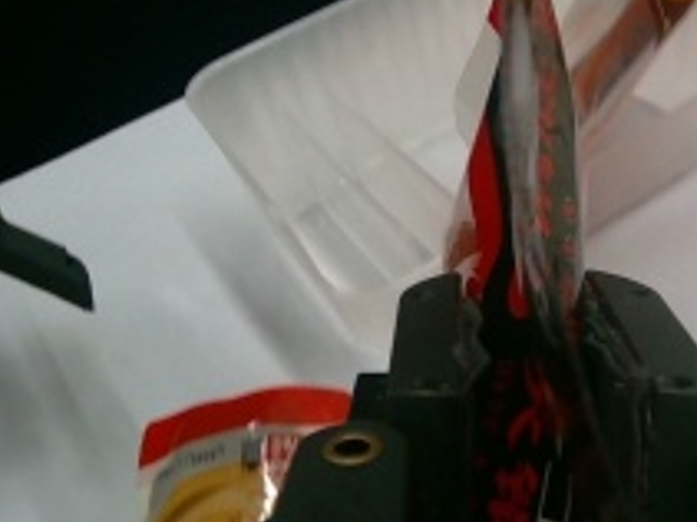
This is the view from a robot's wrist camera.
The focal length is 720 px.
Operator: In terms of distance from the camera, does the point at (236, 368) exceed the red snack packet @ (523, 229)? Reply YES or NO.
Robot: YES
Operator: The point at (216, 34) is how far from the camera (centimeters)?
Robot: 117.7 cm
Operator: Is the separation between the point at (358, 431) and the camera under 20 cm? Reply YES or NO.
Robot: YES
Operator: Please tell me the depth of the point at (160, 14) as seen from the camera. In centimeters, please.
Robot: 110.7 cm
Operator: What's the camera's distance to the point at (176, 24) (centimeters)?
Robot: 113.0 cm
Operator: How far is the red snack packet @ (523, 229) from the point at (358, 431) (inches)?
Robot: 1.2 in
